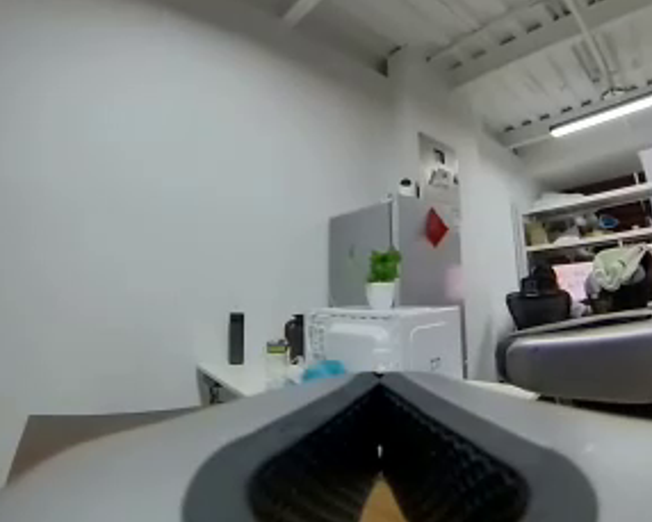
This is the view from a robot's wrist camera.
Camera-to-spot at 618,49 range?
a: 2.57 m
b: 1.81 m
b

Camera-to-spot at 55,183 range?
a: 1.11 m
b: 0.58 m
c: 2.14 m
a

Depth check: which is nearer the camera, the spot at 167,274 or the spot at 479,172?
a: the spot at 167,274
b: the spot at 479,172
a

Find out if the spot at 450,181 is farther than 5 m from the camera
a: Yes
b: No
b

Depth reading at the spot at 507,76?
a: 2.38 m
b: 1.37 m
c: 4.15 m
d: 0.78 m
a

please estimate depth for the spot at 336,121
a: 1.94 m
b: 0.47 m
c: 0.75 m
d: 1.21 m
a

